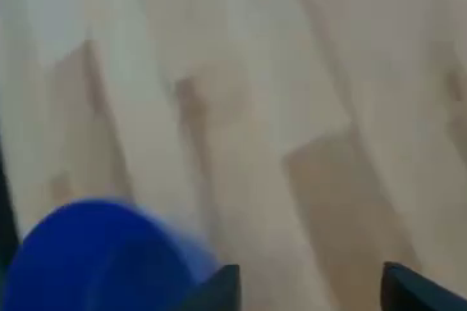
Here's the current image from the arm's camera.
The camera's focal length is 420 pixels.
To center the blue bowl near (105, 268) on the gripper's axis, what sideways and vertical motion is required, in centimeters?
Left 10.6 cm and down 5.6 cm.
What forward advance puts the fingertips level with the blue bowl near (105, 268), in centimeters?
10.9 cm.
